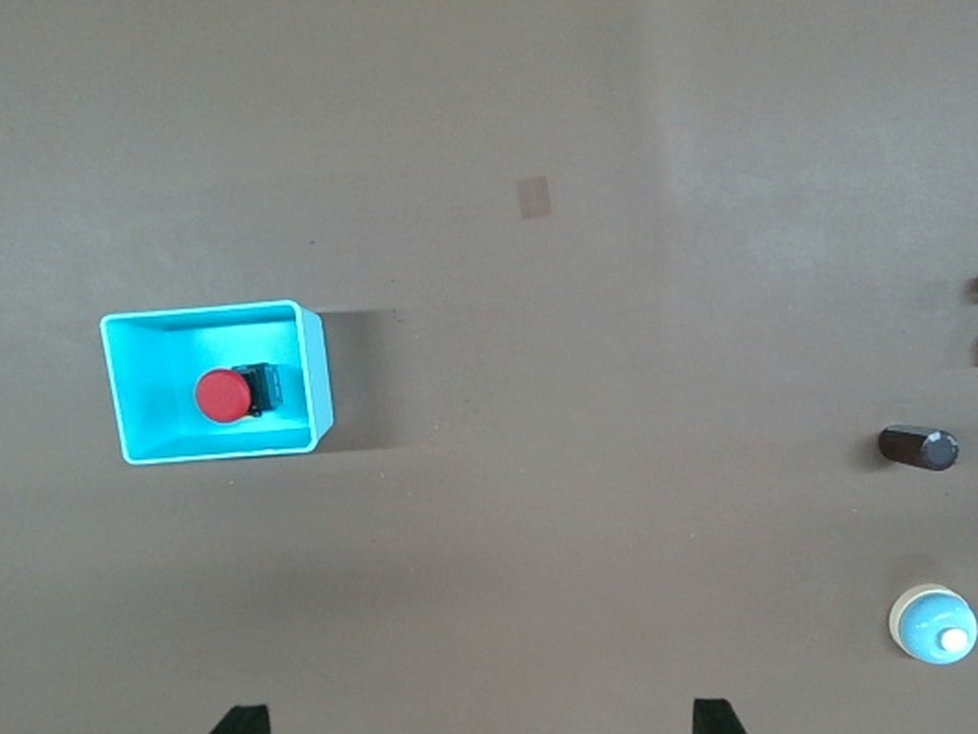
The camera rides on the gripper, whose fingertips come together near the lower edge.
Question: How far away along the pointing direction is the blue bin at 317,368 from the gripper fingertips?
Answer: 37.9 cm

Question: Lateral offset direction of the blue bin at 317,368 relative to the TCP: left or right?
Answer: left

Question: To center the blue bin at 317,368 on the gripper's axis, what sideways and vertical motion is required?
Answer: left 15.1 cm / up 9.0 cm

